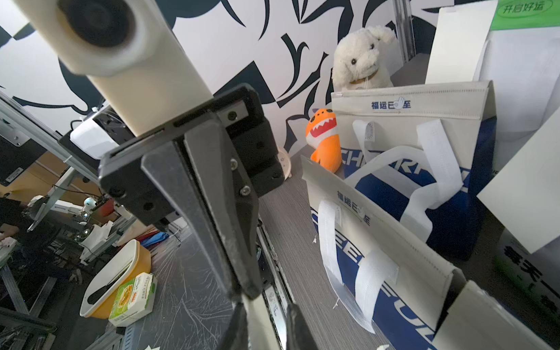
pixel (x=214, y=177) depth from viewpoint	10.6 centimetres
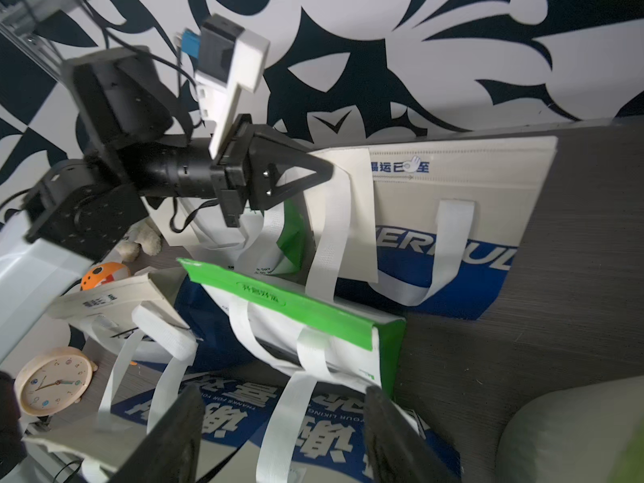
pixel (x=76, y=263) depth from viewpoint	21.6 centimetres
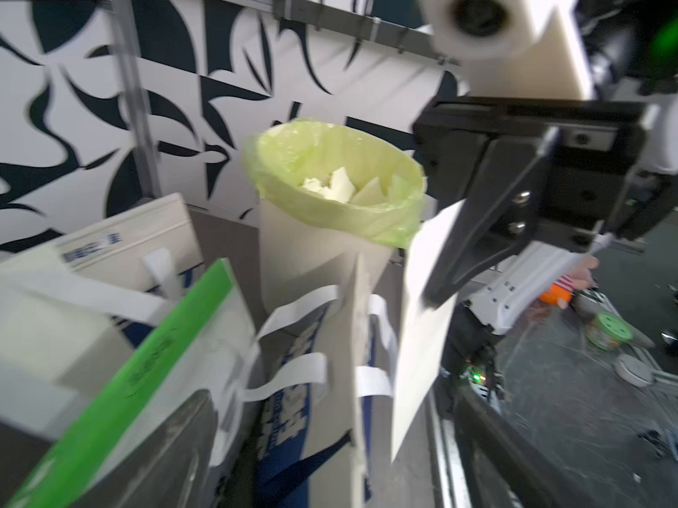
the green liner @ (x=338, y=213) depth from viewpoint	34.3 centimetres
